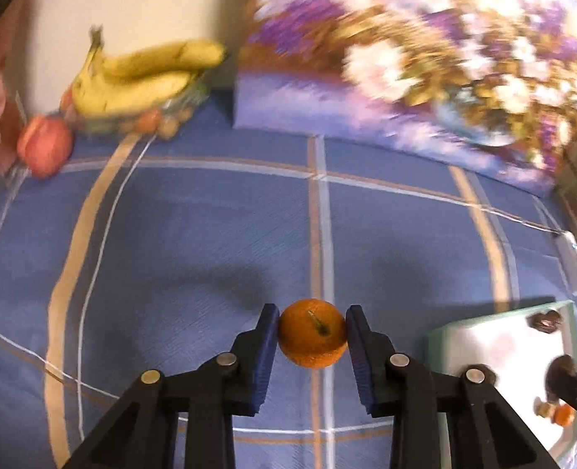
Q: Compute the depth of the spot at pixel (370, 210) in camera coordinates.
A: 23.3 cm or so.
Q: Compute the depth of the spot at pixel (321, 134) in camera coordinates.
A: 28.2 cm or so.
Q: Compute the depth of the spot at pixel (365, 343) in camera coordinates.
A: 8.0 cm or so.
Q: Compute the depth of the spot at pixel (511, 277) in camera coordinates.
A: 21.2 cm or so.
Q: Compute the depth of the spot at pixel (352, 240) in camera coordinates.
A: 21.4 cm or so.
